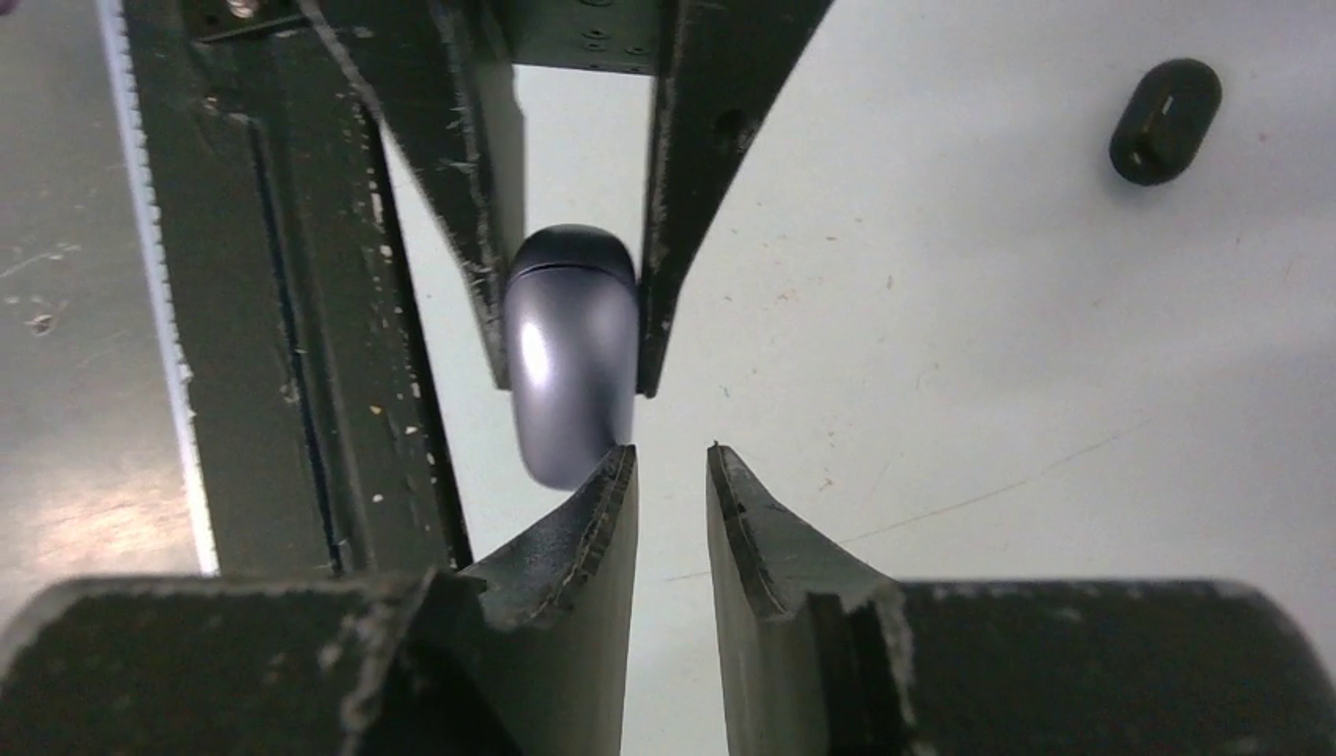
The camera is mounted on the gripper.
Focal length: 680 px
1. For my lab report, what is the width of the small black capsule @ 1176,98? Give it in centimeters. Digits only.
4
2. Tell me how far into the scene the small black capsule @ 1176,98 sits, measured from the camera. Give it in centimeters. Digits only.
33
